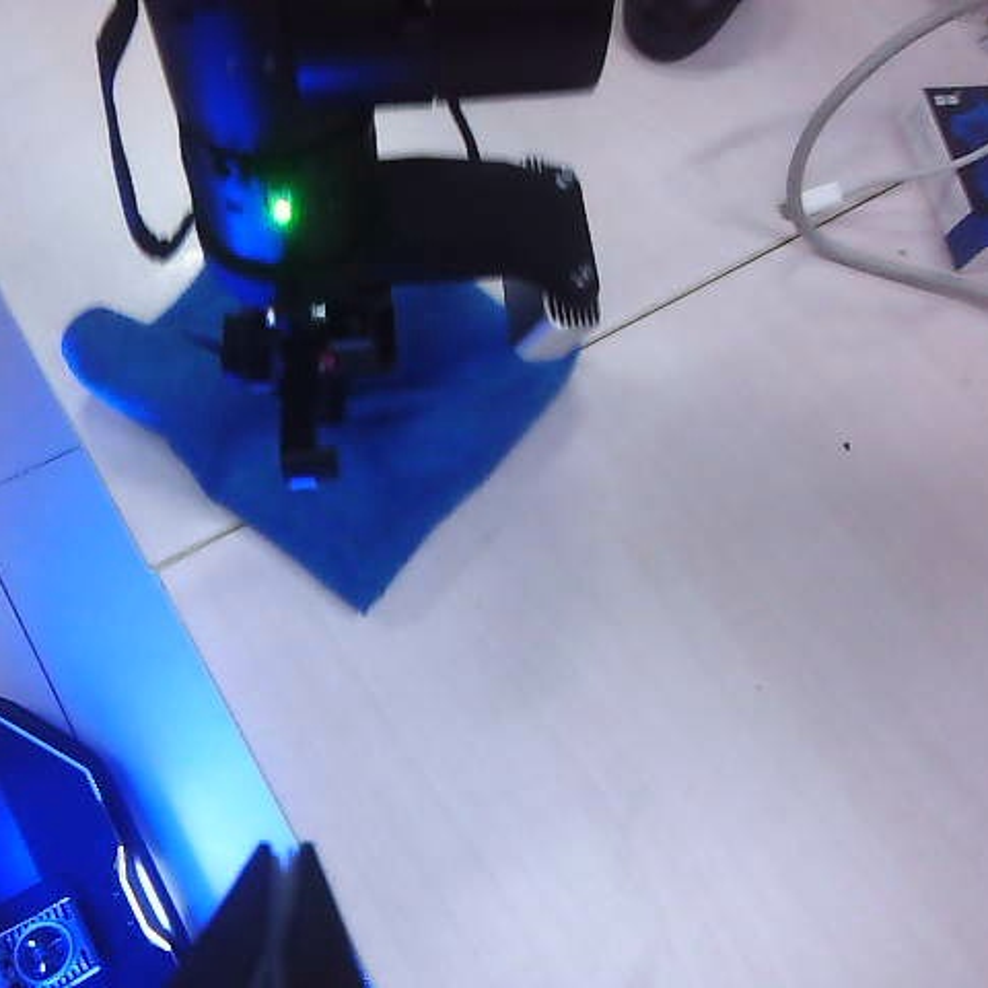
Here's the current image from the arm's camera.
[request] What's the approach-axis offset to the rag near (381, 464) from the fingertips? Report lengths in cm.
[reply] 27 centimetres.
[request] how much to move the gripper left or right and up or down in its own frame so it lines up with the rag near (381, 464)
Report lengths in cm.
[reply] Right 1 centimetre, down 11 centimetres.
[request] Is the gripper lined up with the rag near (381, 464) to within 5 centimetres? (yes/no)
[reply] No.
